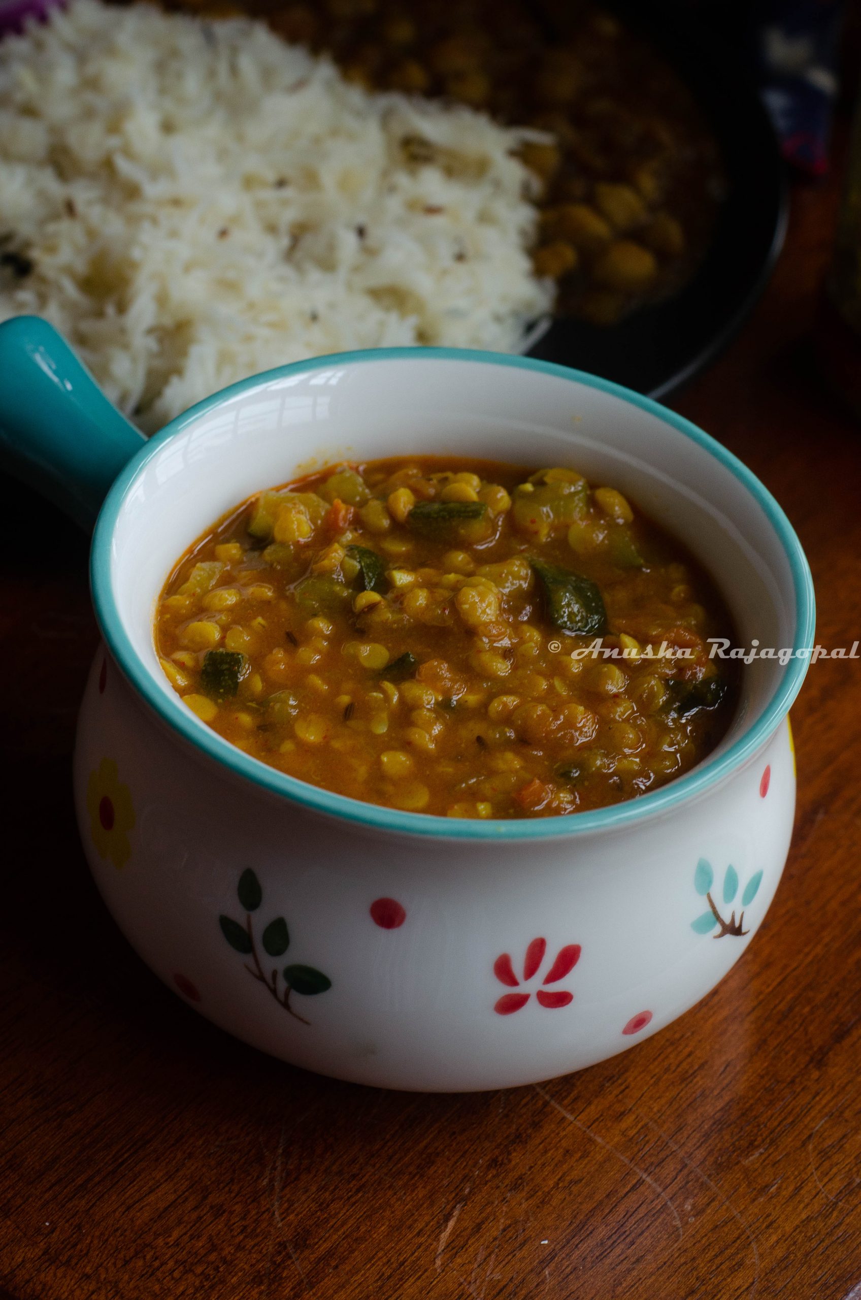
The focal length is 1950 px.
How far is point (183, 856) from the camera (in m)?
0.33
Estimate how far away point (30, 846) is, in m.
0.40
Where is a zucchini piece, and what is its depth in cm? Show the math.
Pixel: (571, 599)
Edge pixels: (533, 559), (602, 634)
Size in the image = √((602 - 533)² + (634 - 559)²) = 102 px
True size ≈ 2.0 cm
Depth = focal length × true size / size in the image = 1950 × 2.0 / 102 = 38.2 cm
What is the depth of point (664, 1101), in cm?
36.5
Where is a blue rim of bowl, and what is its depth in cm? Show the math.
Pixel: (423, 820)
Edge pixels: (95, 592), (808, 659)
Size in the image = √((808 - 95)² + (659 - 592)²) = 716 px
True size ≈ 11.6 cm
Depth = focal length × true size / size in the image = 1950 × 11.6 / 716 = 31.6 cm
